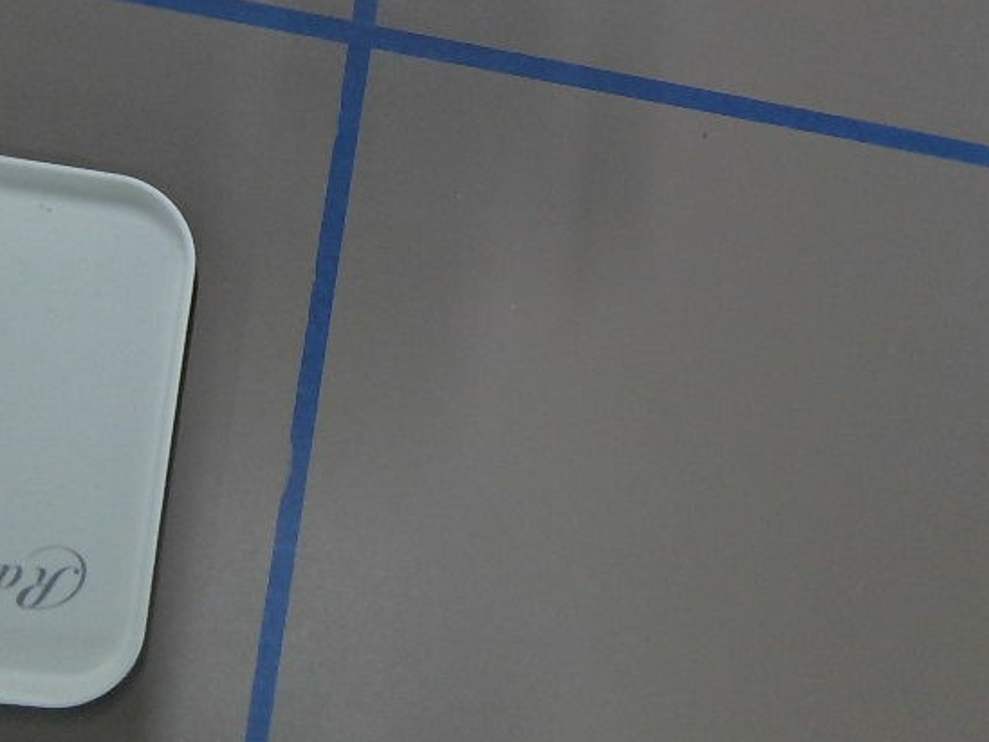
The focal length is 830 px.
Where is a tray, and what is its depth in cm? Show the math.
Position in the image: (36, 280)
Endpoints: (34, 163), (34, 704)
Size in the image = 704 - 163 = 541 px
Physical size ≈ 23.0 cm
Distance = focal length * physical size / size in the image = 830 * 23.0 / 541 = 35.3 cm
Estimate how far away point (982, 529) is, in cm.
41.5
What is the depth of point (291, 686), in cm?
37.3
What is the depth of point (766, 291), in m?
0.396
